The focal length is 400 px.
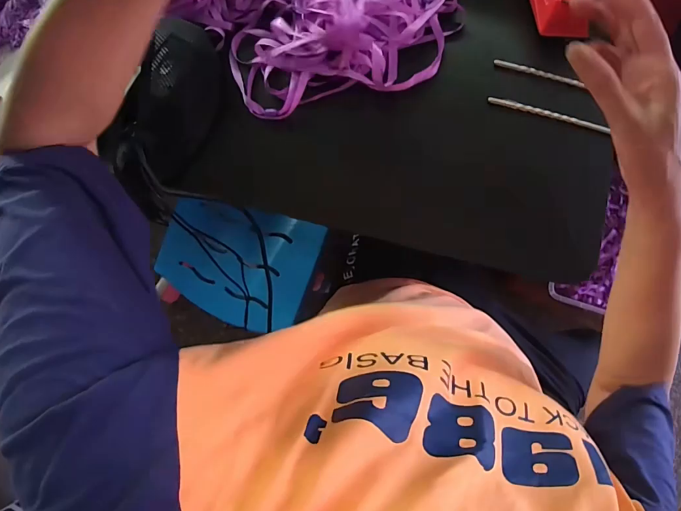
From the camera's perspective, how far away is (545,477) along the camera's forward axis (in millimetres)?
201

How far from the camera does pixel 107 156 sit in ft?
1.383

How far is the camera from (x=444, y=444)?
8.24 inches

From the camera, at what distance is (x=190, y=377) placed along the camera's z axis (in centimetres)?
17.9

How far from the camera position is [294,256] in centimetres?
78.8

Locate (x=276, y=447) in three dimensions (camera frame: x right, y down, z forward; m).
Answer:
(-0.033, 0.092, 0.178)

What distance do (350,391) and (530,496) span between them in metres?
0.127

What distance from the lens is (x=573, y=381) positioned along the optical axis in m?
0.544

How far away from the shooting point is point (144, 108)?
423mm

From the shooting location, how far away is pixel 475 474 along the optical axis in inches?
7.51

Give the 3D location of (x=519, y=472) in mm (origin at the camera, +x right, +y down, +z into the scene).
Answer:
(108, 138, 208)

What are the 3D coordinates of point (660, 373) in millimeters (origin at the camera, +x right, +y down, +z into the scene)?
(278, 109, 261)

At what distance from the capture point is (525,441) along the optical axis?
0.232 meters
